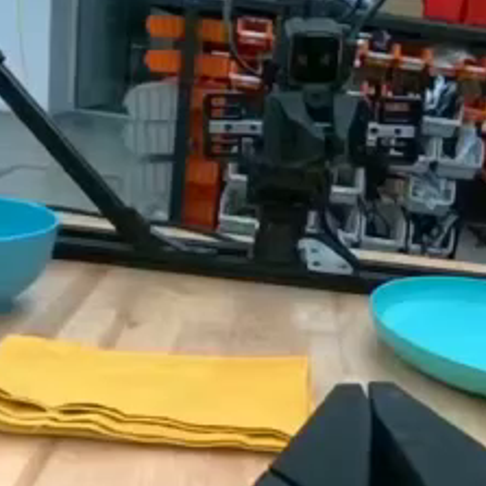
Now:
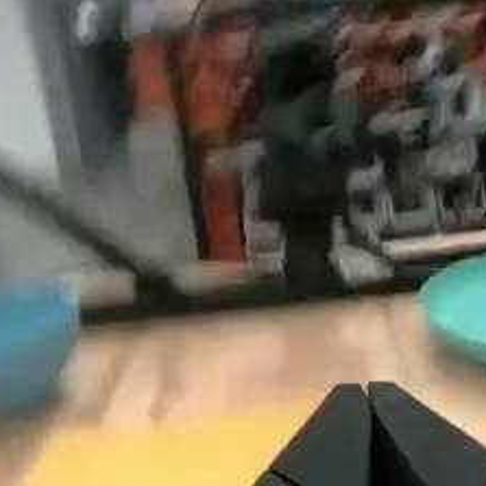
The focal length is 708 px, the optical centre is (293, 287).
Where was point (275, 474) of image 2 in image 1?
on the gripper
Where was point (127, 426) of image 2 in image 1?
[78, 344]
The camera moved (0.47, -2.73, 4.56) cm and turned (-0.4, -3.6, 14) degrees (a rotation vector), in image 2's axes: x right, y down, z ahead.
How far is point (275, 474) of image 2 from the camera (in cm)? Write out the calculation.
Same point in image 1: it moves with the camera, so can't triangulate
Depth ≈ 7.4 cm
